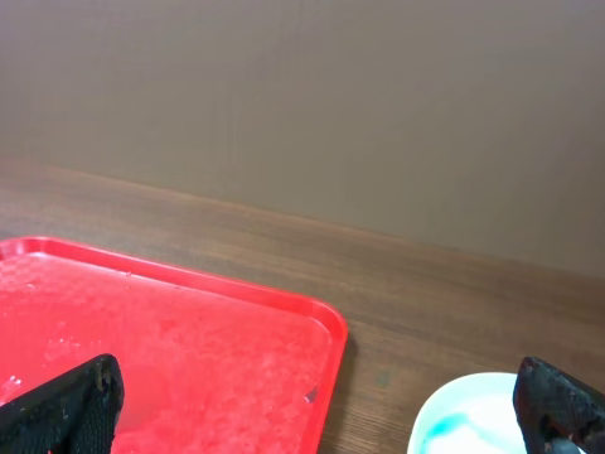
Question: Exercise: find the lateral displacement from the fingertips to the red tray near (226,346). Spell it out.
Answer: eight centimetres to the left

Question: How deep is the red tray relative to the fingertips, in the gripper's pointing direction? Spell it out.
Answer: twenty-two centimetres

